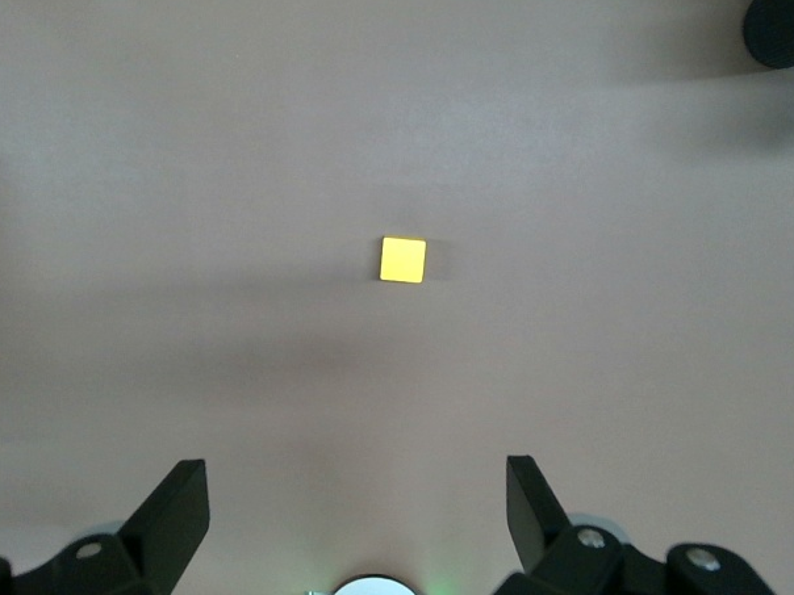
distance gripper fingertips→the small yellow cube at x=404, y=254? Measured at the fingertips, my distance to the small yellow cube at x=404, y=254 is 43.4 cm.
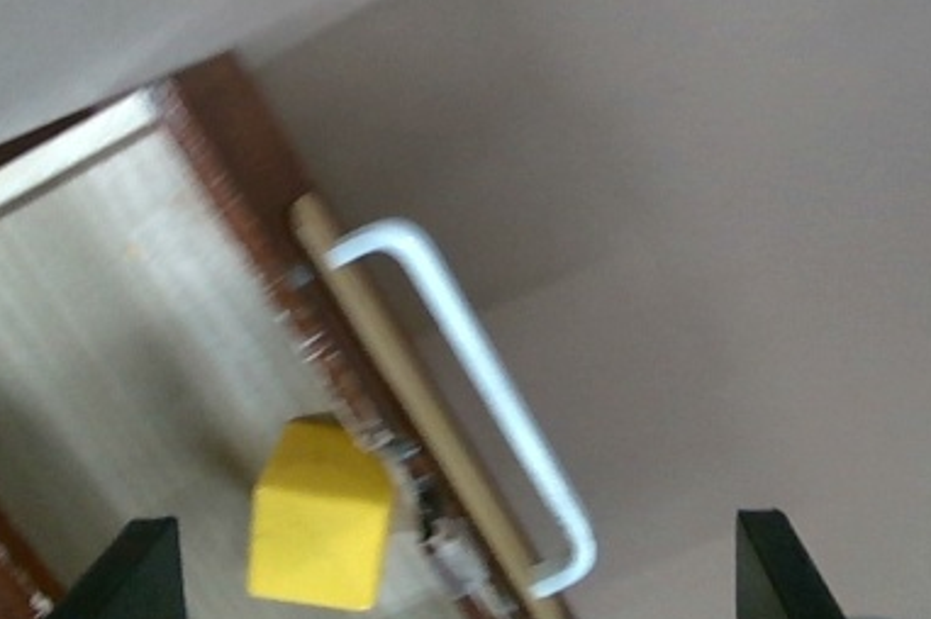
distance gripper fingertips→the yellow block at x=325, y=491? Measured at the fingertips, my distance to the yellow block at x=325, y=491 is 19.5 cm.
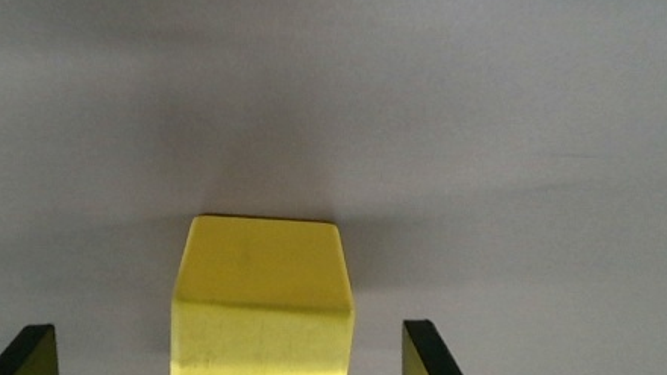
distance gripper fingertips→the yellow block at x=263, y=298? Measured at the fingertips, my distance to the yellow block at x=263, y=298 is 1.9 cm.
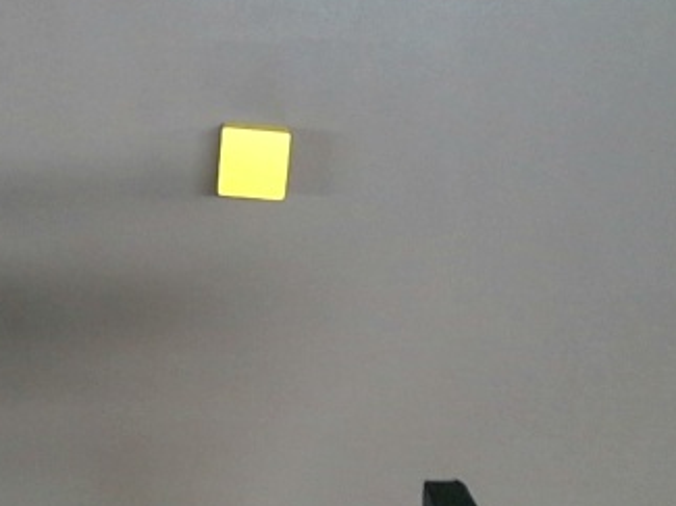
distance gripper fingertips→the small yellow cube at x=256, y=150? Measured at the fingertips, my distance to the small yellow cube at x=256, y=150 is 42.2 cm.
